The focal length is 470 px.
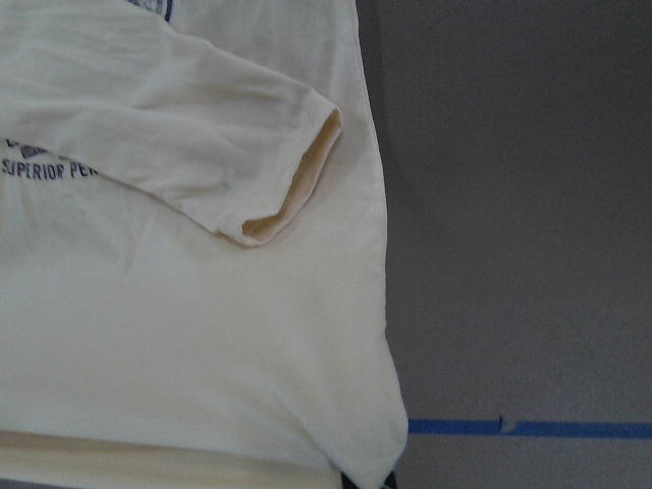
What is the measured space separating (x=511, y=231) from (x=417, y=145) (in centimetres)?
7.2

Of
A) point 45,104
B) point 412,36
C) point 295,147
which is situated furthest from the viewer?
point 45,104

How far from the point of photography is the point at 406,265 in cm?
27.9

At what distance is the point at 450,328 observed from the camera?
28.3 cm

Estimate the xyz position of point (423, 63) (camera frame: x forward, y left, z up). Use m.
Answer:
(0.254, -0.052, 0.097)

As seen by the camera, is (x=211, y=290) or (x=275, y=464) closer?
(x=275, y=464)

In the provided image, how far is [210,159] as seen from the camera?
285 mm

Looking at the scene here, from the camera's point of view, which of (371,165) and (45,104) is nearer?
(371,165)

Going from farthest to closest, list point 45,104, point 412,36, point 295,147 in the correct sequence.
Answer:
1. point 45,104
2. point 295,147
3. point 412,36

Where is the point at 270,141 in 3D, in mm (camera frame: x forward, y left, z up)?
(275, 33, 60)

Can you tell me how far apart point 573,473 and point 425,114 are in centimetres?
23.3

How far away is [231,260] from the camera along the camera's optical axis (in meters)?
0.30

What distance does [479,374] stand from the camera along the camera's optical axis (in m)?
0.29

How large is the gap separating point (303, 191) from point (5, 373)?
9.16 inches

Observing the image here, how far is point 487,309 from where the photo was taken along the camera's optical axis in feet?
0.91

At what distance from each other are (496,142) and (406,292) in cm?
9.9

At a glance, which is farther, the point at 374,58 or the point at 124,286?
the point at 124,286

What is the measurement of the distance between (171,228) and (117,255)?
0.135ft

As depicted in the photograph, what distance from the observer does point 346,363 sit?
0.26m

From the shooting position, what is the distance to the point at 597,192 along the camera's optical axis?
9.92 inches

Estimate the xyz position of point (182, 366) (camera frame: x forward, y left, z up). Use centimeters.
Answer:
(28.6, 8.8, -7.5)

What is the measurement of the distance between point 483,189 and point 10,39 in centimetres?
31.1

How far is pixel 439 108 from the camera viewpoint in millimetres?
257
